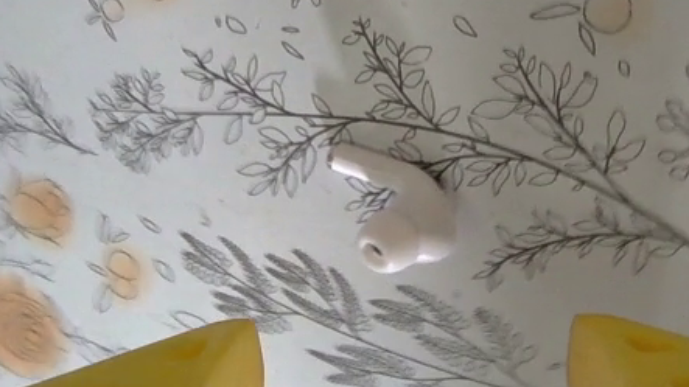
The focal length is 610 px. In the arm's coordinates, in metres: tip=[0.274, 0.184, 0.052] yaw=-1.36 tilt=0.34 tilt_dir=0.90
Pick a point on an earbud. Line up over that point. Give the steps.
Earbud: pixel (412, 232)
Going straight down, the gripper lands at: (454, 246)
Gap right in the image ≈ -0.008 m
Gap up in the image ≈ 0.005 m
Image right, in the arm's axes = (cos(yaw), sin(yaw)) = (cos(-1.36), sin(-1.36)) = (0.209, -0.978)
Image up, in the arm's axes = (-sin(yaw), cos(yaw)) = (0.978, 0.209)
Move = gap right * image right + gap up * image up = -0.008 * (0.209, -0.978) + 0.005 * (0.978, 0.209) = (0.003, 0.009) m
Goal = tip + move = (0.274, 0.184) + (0.003, 0.009) = (0.277, 0.193) m
Length of the move = sqrt(0.003^2 + 0.009^2) = 0.009 m
Lined up already (within 0.02 m)? 0.009 < 0.02, so yes
